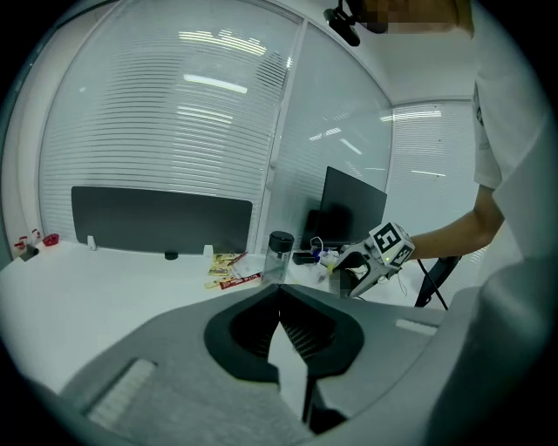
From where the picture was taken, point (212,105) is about 39.8 centimetres away.
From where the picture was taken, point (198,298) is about 30.0 centimetres away.
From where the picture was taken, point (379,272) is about 23.9 centimetres away.
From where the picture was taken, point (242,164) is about 52.6 centimetres away.
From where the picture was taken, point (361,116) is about 77.0 centimetres away.
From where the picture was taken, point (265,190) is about 58.0 centimetres away.
